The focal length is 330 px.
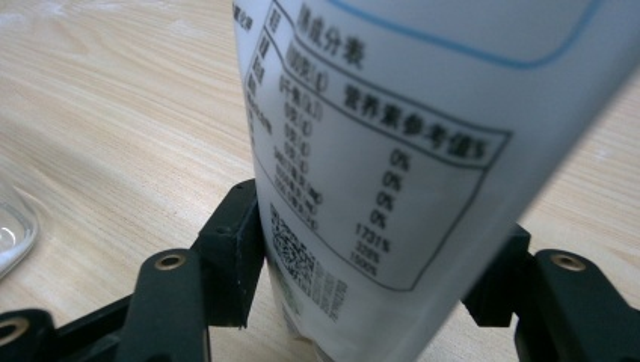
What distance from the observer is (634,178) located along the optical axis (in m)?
0.200

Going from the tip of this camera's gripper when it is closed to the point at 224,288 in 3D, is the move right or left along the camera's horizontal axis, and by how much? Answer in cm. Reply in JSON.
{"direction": "left", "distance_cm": 3.0}

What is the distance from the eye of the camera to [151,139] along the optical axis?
186 millimetres

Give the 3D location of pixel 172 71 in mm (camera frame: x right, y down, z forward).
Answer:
(-106, -79, 236)

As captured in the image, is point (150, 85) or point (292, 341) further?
point (150, 85)

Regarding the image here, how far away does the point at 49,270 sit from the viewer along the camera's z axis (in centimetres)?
13.1

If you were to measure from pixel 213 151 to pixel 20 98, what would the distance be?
0.130 meters

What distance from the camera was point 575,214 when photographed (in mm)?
175

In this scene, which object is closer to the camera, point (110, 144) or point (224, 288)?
point (224, 288)

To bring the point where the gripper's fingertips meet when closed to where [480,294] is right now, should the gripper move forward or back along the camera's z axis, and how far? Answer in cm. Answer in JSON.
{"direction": "back", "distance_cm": 3.6}

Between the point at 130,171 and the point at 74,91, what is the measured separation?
90 millimetres

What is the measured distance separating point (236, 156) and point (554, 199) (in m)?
0.179

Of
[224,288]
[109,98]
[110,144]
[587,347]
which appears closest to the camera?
[587,347]

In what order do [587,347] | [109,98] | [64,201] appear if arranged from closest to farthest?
[587,347], [64,201], [109,98]

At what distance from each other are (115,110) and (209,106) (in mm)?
56

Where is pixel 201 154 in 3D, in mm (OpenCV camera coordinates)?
(-65, -14, 182)

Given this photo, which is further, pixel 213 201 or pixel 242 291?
pixel 213 201

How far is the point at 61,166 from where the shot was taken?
0.168m

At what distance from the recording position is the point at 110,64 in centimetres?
23.6

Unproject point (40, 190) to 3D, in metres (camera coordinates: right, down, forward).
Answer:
(-0.134, 0.005, 0.156)

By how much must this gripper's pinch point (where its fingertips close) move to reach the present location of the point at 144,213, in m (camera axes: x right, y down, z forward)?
(-0.091, 0.009, 0.041)

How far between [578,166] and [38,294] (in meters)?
0.286

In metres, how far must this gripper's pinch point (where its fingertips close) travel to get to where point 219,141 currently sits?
0.107

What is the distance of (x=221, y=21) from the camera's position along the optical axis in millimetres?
298

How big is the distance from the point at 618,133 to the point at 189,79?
1.010ft

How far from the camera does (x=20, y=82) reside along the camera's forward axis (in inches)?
8.34

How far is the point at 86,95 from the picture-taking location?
0.208 m
